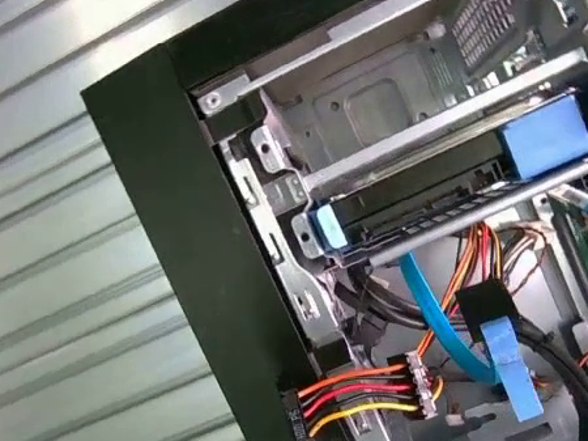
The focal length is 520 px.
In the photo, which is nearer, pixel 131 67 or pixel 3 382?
pixel 131 67

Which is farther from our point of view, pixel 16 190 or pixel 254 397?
pixel 16 190

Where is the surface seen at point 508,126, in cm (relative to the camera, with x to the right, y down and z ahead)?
(7.6, -3.3, 18.7)

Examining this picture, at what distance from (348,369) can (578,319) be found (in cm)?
22.3

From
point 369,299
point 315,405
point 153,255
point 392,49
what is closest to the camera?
point 315,405

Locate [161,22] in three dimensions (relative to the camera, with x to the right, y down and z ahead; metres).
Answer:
(-0.091, -0.134, 0.360)

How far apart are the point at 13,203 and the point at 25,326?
0.305 feet

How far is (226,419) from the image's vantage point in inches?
14.59

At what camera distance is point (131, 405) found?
1.232 feet

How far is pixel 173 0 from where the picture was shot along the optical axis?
35.8 cm

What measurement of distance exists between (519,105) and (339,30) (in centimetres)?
7.2

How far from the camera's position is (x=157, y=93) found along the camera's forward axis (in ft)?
0.598

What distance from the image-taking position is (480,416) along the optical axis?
0.292 metres

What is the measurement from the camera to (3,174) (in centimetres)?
37.7

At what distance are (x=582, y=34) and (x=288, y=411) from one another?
166 mm

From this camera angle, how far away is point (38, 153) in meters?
0.373

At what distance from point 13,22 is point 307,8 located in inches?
11.40

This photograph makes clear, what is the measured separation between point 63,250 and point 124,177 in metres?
0.222

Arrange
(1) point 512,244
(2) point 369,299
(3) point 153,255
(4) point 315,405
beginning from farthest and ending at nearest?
(3) point 153,255 → (1) point 512,244 → (2) point 369,299 → (4) point 315,405

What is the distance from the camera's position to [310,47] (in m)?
0.184

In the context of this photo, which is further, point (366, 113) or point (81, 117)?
point (81, 117)

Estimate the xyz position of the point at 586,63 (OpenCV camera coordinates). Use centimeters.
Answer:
(10.3, -5.5, 18.7)

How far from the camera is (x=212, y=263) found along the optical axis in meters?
0.184
